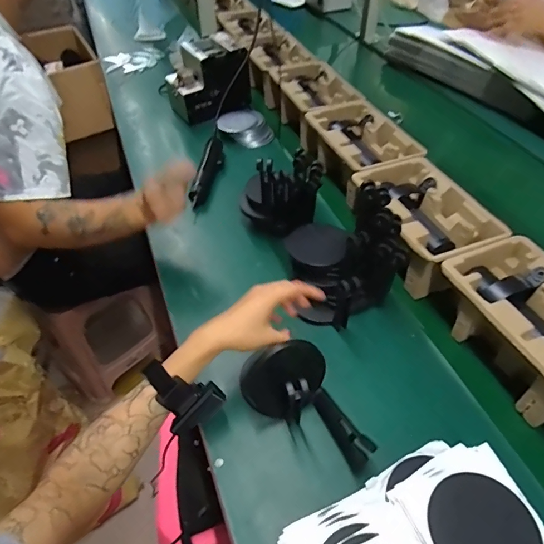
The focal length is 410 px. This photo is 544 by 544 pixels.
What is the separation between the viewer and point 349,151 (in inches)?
29.39

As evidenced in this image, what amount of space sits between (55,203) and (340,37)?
1407 mm

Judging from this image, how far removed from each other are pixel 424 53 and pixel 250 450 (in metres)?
1.099

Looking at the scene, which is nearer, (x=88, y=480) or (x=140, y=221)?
(x=88, y=480)

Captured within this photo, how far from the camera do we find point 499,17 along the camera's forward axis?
43.41 inches

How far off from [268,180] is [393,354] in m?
0.328

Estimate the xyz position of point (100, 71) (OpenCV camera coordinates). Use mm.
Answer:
(-508, -592, 1202)

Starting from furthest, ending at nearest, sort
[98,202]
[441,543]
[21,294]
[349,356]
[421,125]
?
[421,125] → [21,294] → [98,202] → [349,356] → [441,543]

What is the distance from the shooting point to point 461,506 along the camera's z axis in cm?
37.9

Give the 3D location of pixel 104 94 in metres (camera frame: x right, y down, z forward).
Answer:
(-0.513, -0.541, 1.240)

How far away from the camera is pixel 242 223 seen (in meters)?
0.798

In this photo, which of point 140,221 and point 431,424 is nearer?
point 431,424

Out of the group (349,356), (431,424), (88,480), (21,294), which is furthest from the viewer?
(21,294)

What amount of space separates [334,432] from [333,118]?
615mm

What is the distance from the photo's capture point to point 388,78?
1.278m

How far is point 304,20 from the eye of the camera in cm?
155.9

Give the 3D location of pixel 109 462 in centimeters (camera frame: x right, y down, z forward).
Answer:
(-16.8, 19.7, 41.3)

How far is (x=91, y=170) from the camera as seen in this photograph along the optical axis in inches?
48.36

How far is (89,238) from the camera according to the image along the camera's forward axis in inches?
26.89

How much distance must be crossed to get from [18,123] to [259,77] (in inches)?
23.82

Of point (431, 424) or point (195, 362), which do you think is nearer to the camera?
point (195, 362)

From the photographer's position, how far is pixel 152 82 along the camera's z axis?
1162mm

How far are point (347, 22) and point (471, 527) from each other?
1.706m
